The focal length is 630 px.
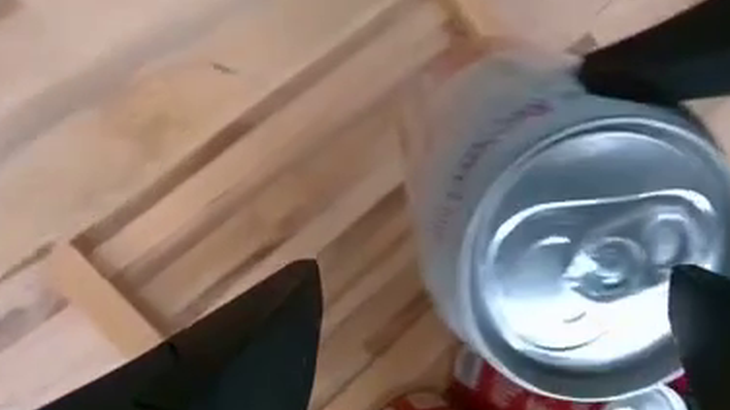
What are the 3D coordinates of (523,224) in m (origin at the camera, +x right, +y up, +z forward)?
(0.028, -0.003, 0.107)

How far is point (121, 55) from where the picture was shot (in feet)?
1.002

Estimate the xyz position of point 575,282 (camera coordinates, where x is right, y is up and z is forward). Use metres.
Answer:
(0.038, -0.014, 0.110)

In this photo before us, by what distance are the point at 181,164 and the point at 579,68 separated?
0.237m

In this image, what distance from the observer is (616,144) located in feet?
0.339

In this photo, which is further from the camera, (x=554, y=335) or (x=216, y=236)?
(x=216, y=236)

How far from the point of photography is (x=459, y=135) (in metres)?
0.120

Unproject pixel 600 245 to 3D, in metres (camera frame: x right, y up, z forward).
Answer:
(0.042, -0.007, 0.108)

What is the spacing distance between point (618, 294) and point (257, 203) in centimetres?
23.6

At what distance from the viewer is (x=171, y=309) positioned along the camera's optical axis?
315 millimetres

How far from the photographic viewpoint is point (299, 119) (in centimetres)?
32.9

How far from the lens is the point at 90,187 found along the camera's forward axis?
0.150 metres

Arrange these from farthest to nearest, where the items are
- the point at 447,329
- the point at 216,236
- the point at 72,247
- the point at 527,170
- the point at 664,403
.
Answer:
1. the point at 447,329
2. the point at 216,236
3. the point at 72,247
4. the point at 664,403
5. the point at 527,170

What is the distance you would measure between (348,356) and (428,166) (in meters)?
0.233

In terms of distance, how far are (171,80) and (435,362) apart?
0.818ft

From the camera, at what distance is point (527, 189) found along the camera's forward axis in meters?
0.106

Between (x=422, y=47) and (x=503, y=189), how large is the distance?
0.255 metres

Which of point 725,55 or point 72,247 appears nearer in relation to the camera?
point 725,55

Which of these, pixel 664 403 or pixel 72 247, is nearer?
pixel 664 403

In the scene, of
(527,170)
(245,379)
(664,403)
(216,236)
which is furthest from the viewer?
(216,236)

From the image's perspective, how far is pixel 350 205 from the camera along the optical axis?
33.8 centimetres

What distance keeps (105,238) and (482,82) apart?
0.756ft

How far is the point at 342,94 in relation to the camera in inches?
13.16
